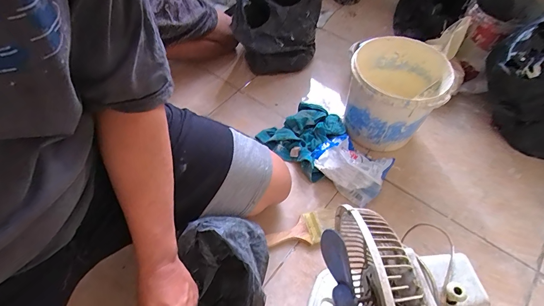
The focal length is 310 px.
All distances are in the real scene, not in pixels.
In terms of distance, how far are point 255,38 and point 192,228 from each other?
54.2 centimetres

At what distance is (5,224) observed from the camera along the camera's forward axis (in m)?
0.253

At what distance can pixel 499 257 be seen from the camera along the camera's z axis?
622mm

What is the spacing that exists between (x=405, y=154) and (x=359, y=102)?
7.59 inches

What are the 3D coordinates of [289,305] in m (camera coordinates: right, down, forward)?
(0.033, 0.284, 0.570)

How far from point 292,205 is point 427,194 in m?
0.308

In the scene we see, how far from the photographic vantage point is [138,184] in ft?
1.260

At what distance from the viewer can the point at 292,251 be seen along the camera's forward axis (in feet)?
2.056

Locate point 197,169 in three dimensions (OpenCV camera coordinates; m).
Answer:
(-0.121, 0.027, 0.501)

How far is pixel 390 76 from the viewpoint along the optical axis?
0.814 meters

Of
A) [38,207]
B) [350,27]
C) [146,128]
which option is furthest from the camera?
[350,27]

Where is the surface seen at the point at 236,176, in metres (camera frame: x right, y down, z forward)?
(-0.061, 0.041, 0.527)

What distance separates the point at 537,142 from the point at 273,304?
736mm

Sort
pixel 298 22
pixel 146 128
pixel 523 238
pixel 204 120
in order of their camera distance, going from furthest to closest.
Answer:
pixel 298 22 > pixel 523 238 > pixel 204 120 > pixel 146 128

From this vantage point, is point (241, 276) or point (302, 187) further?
point (302, 187)

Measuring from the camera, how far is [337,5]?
1.151 metres

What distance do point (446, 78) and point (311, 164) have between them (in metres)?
0.344

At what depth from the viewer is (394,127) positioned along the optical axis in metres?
0.677

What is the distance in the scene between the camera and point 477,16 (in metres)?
0.798

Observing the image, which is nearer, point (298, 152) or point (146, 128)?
point (146, 128)

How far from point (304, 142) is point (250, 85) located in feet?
0.863

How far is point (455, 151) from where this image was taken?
76.8 centimetres
